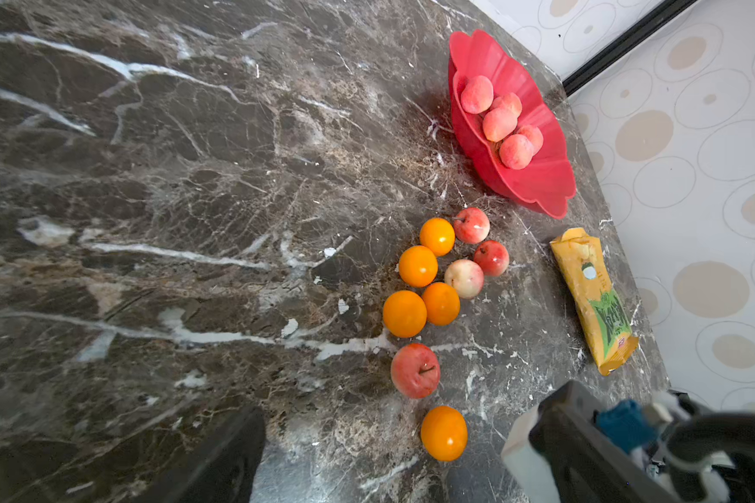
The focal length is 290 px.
To push the blue plug off the nearer of the photo's left and right edges, which side of it do I poke, right or left?
Answer:
Left
Sharing only one half of the picture, right or left, which half would mostly show the yellow-green snack bag at pixel 593,299?
Answer:
Right
Pulling the blue plug toward the side edge of the photo it's farthest from: left or right?
Answer:
Left
